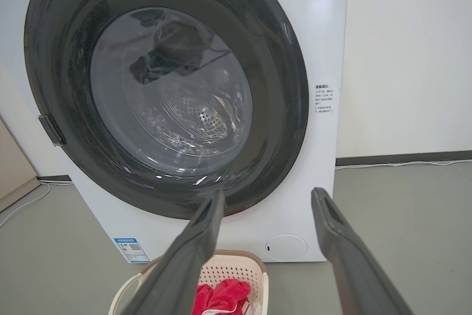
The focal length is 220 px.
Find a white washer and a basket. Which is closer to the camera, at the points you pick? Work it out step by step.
White washer: pixel (102, 44), depth ≈ 33.6 cm
Basket: pixel (232, 264), depth ≈ 48.6 cm
Comparison: 33.6 < 48.6
Closer: white washer
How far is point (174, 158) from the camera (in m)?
0.452
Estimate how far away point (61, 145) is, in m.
0.389
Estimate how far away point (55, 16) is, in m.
0.290
